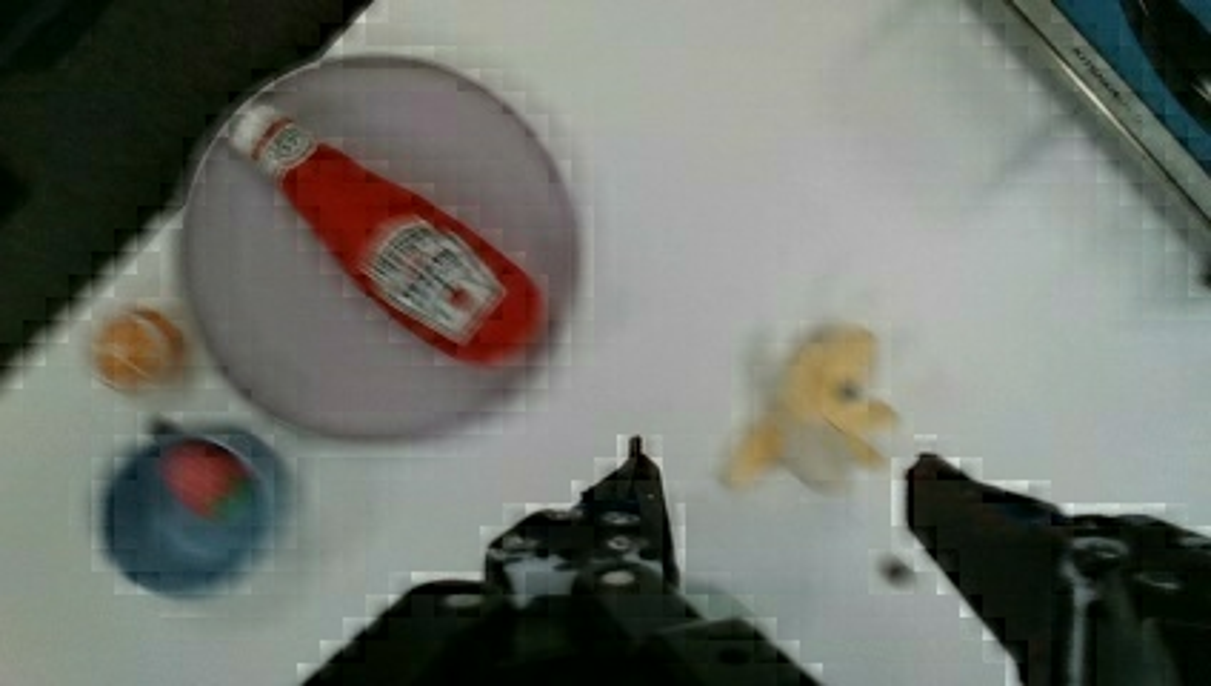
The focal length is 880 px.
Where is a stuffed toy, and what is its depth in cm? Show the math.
Position in the image: (818, 407)
Edges: (808, 483), (813, 335)
Size in the image = √((813 - 808)² + (483 - 335)²) = 148 px
Physical size ≈ 9.6 cm
Distance = focal length × physical size / size in the image = 880 × 9.6 / 148 = 57.1 cm
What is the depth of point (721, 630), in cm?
8.8
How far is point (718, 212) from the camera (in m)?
0.569
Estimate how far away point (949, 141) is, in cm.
56.6
